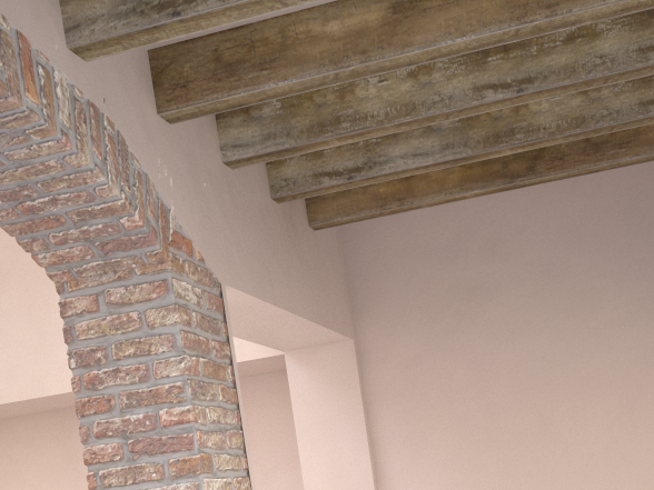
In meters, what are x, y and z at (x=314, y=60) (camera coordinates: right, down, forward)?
(-0.03, -0.52, 3.33)

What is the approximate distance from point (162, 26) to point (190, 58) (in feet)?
1.81

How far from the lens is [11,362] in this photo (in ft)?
19.7

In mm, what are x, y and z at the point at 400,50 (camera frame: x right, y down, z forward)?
(221, -542, 3257)

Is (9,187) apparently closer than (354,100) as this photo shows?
Yes

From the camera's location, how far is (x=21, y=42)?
2708 mm

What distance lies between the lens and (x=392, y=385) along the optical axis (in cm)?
536

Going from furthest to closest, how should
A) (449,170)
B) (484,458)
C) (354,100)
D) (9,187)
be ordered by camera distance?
(484,458), (449,170), (354,100), (9,187)

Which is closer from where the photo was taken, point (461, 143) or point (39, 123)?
point (39, 123)

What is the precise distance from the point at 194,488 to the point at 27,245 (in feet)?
2.86

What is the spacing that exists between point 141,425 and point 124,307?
1.22 feet

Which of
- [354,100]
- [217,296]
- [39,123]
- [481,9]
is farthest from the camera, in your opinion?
[354,100]

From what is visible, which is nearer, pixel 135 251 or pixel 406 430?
pixel 135 251

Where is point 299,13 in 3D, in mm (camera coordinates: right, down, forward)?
(-75, -654, 3366)

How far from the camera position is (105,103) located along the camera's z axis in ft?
10.1

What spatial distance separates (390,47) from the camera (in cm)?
327

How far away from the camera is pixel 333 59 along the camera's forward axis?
3311mm

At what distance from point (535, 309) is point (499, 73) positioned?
71.0 inches

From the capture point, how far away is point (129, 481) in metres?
3.17

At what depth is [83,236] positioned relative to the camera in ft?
10.4

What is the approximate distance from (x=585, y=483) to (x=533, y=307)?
939mm

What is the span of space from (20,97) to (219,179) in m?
1.30

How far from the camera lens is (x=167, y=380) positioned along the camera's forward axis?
10.5ft
